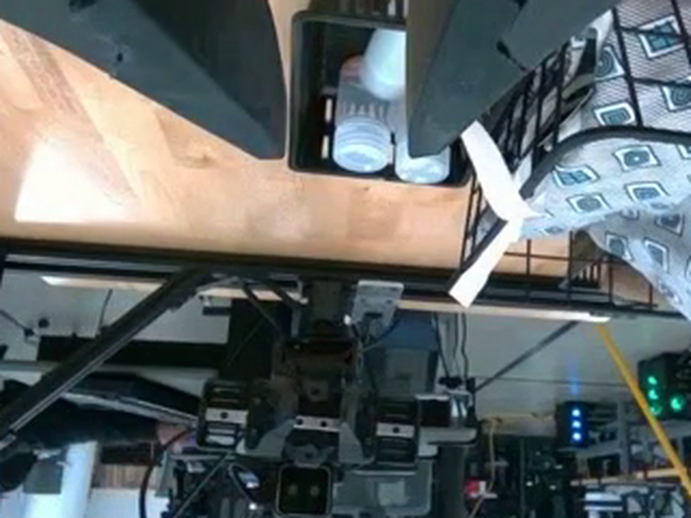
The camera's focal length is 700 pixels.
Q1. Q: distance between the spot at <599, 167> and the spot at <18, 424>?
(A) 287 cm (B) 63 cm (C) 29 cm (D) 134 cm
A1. (B)

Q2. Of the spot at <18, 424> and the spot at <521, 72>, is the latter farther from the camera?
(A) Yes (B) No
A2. (B)

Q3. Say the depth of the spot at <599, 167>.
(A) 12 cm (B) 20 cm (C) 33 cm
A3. (C)

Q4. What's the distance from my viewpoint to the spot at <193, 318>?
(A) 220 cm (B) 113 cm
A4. (B)

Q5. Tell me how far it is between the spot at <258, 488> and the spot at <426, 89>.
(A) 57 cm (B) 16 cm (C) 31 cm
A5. (A)

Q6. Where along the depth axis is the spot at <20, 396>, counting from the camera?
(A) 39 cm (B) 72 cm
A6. (B)

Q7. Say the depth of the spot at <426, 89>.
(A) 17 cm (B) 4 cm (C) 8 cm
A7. (C)

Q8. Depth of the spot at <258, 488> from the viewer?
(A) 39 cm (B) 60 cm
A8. (B)

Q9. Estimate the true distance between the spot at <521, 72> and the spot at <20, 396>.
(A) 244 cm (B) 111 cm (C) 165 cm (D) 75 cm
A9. (D)

